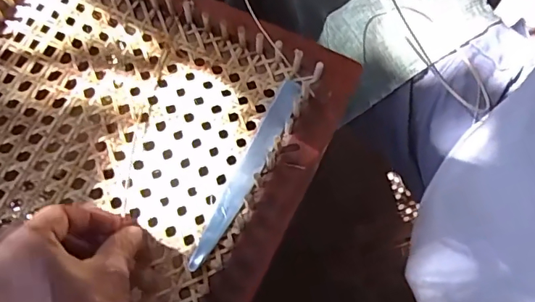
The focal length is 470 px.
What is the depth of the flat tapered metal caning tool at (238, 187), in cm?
32.1
